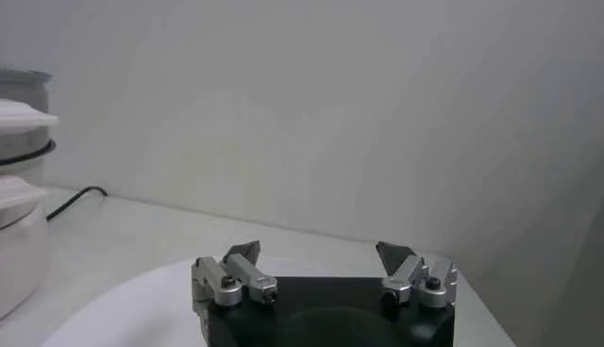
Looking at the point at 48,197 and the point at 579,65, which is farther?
the point at 48,197

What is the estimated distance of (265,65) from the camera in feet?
1.72

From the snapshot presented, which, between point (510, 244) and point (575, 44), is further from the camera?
point (510, 244)

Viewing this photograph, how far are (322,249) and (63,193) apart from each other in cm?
50.3

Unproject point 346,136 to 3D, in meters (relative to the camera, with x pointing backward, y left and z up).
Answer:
(-0.535, -0.071, 0.067)

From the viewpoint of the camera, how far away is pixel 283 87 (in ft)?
1.73

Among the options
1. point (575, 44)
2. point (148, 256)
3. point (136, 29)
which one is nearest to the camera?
point (148, 256)

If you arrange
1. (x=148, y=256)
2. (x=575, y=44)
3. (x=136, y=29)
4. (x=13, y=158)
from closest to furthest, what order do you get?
(x=13, y=158) → (x=148, y=256) → (x=575, y=44) → (x=136, y=29)

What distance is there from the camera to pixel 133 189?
0.60 meters

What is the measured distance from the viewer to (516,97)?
495mm

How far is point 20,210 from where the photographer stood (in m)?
0.28

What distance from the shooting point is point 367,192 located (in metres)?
0.55

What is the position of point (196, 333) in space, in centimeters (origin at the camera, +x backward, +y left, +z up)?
(-29.8, 10.6, -15.4)

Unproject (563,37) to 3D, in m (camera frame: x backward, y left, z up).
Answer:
(-0.469, -0.395, 0.210)

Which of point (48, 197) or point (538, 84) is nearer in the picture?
point (538, 84)

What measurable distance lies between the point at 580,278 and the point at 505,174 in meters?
0.24

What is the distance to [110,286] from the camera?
1.153 ft

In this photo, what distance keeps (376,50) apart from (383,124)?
12.1 centimetres

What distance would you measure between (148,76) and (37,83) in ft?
0.97

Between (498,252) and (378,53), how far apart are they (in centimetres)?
41.4

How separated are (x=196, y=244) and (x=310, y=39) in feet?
1.23

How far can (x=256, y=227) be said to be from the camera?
566 mm

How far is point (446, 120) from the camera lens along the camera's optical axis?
51.3cm
